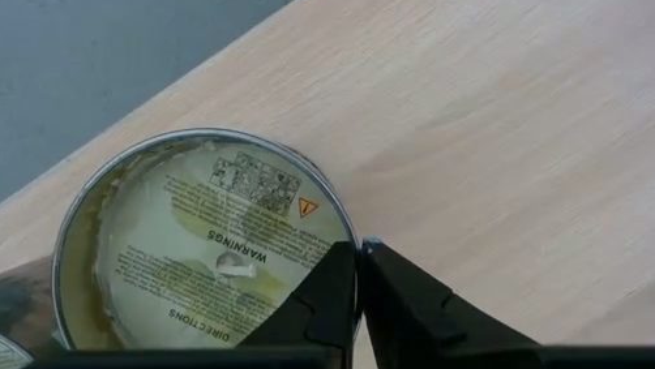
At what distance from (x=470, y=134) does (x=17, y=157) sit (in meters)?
1.306

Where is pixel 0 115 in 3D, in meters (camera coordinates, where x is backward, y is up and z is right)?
(-1.110, 0.189, -0.891)

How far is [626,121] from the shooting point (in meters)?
0.186

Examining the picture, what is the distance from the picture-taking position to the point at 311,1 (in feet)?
0.592

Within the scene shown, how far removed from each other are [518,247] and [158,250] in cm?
14.9

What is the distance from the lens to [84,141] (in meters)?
1.122

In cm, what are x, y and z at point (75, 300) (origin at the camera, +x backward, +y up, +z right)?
(-10.9, -3.1, -6.7)

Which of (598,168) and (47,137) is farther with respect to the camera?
(47,137)

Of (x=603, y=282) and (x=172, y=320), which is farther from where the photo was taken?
(x=603, y=282)

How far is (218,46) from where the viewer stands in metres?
1.113

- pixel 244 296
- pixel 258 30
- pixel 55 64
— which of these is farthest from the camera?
pixel 55 64

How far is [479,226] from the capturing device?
0.186 metres

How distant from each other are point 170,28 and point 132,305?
45.15 inches

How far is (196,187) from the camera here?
112 millimetres

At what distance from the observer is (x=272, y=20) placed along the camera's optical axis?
18.1cm

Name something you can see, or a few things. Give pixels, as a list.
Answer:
- glass jar (198, 256)

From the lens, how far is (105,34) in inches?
43.39

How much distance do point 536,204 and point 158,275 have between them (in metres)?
0.156
